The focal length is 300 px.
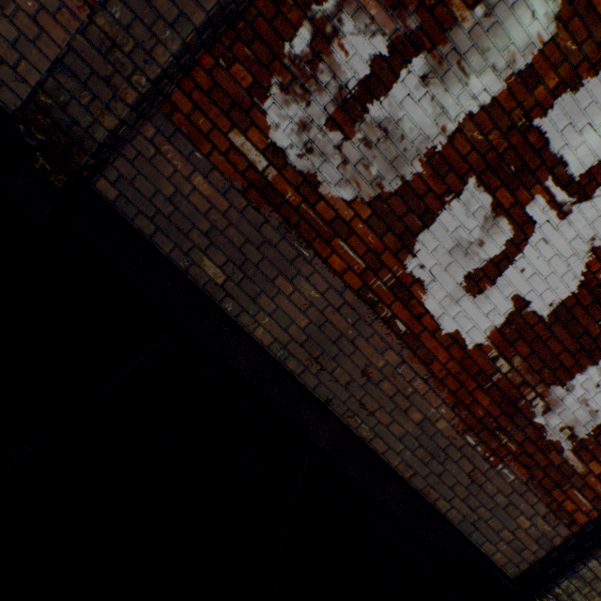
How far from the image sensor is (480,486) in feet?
8.05

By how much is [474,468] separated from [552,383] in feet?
2.93

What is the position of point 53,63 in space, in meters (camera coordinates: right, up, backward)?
(-1.35, 1.30, -1.65)

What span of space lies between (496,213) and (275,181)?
4.93 feet

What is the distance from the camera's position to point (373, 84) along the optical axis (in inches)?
73.6

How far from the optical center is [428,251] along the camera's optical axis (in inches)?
81.7

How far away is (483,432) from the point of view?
236cm

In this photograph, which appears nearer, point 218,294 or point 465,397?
point 218,294

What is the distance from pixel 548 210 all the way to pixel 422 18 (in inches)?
57.8

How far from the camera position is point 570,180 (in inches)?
79.0

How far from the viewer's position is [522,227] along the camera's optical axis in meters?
2.06

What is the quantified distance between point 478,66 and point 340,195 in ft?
3.74

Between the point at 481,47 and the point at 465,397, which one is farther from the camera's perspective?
the point at 465,397

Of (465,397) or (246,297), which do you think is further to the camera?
(465,397)

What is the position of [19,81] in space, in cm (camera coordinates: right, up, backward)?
(-163, 127, -174)

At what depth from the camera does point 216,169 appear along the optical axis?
1.95m

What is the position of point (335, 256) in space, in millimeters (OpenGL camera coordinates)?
(242, 301, -2068)

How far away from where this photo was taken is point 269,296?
2.11 m

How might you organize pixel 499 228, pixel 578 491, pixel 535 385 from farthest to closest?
pixel 578 491
pixel 535 385
pixel 499 228

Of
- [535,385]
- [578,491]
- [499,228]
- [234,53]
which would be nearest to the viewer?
[234,53]

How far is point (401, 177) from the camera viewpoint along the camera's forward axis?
198cm

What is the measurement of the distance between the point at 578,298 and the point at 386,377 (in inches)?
58.6

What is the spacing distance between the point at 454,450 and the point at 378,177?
85.1 inches
